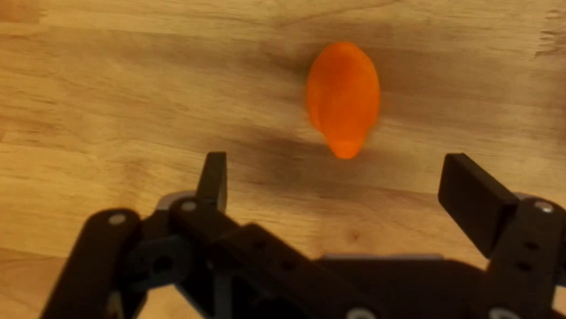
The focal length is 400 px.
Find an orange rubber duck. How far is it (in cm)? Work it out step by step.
Location: (344, 95)
Edge pixels: (342, 41), (342, 158)
Size in the image = 158 - 41 = 117 px
Real size ≈ 5.6 cm
Depth = focal length × real size / size in the image = 400 × 5.6 / 117 = 19.1 cm
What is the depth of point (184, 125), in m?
0.23
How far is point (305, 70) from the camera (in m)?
0.21
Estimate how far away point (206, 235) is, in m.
0.10
